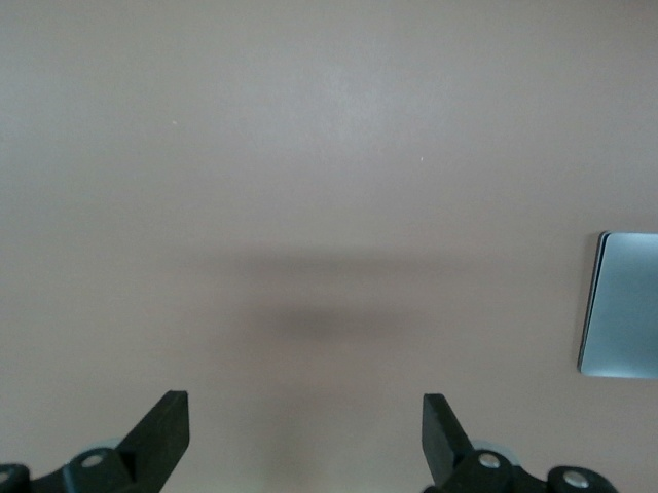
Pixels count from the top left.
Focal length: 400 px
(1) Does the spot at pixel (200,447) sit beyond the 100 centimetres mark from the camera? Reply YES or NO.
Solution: NO.
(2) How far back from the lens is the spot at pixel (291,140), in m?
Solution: Around 0.525 metres.
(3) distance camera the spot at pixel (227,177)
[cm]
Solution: Around 53.6 centimetres.
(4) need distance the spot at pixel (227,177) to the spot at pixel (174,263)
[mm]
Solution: Around 145 millimetres.
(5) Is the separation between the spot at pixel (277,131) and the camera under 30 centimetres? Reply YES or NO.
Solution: NO.
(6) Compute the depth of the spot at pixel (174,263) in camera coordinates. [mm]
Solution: Around 561 millimetres.
